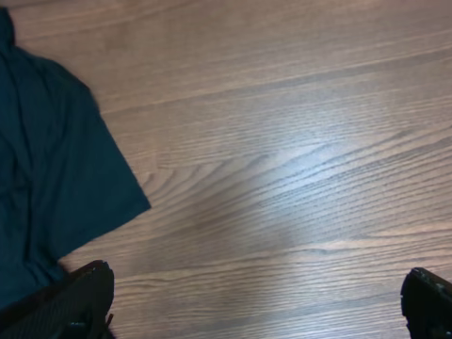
Relative to my fingertips, how far to the side is the black garment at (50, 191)? [cm]
Answer: 26.1 to the left
How much further along its pointing direction must the tool tip go to reach the level of the black garment? [cm] Number only.
Answer: 25.6
